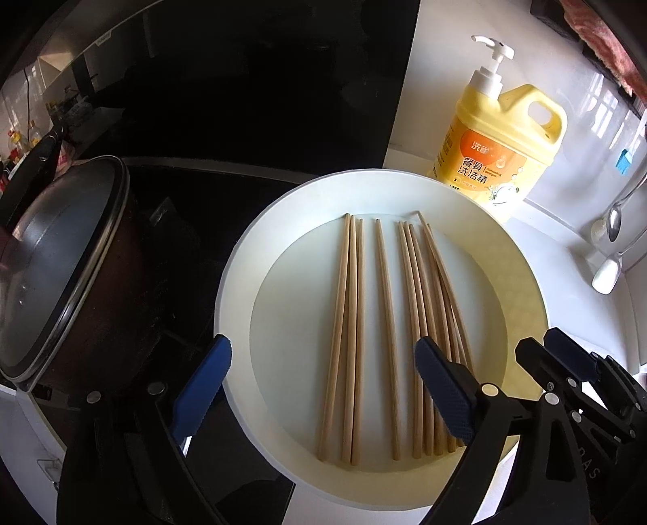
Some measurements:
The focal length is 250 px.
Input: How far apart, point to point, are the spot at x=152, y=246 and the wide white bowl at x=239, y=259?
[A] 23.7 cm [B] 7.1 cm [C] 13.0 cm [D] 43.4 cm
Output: B
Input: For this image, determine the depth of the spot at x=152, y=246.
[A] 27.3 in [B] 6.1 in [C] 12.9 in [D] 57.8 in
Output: B
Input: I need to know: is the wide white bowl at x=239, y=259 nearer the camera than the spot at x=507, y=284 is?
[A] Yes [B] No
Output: A
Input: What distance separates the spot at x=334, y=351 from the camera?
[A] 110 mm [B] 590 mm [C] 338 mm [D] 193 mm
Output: D
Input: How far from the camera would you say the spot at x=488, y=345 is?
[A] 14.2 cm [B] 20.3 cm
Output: B
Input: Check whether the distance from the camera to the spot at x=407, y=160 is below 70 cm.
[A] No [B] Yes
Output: B
